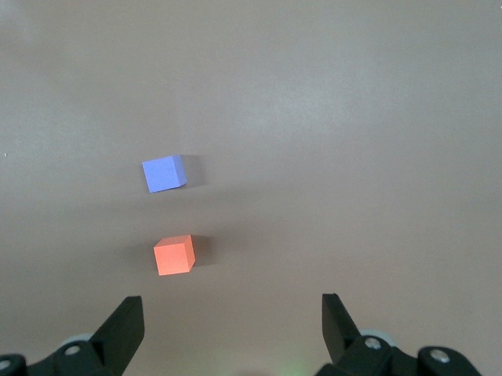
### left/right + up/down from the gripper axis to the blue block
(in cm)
Just 15.0 centimetres left and 4.3 centimetres up.

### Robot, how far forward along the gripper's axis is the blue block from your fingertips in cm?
41.6 centimetres from the fingertips.

